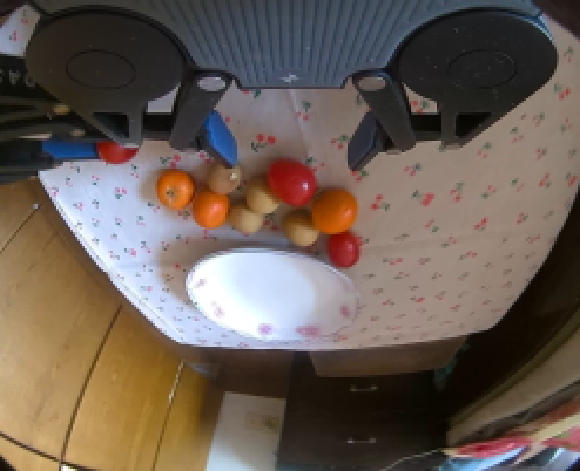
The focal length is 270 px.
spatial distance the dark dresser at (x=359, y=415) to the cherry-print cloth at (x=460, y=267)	0.774 metres
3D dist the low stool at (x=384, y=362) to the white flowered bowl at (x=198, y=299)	0.351 metres
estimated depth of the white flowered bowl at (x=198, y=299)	0.289 metres
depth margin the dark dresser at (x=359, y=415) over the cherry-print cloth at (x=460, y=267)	0.486 metres
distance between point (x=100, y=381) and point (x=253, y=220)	0.807 metres
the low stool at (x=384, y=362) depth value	0.431 metres
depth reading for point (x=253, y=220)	0.214 metres
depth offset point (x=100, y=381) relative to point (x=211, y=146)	0.462 metres
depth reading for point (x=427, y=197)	0.198 metres
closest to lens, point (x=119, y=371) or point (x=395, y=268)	point (x=395, y=268)
